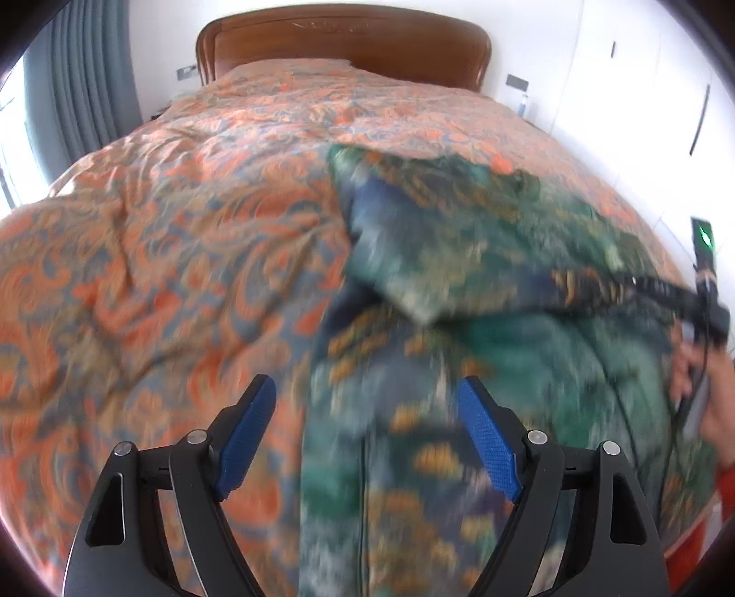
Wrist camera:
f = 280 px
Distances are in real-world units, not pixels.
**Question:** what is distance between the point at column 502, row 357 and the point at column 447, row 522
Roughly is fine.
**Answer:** roughly 12 cm

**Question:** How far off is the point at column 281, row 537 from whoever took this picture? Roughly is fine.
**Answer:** roughly 13 cm

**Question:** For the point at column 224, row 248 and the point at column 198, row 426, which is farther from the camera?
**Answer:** the point at column 224, row 248

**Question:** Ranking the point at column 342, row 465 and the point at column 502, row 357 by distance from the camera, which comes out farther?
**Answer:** the point at column 502, row 357

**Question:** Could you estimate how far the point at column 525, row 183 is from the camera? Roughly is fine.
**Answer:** roughly 39 cm

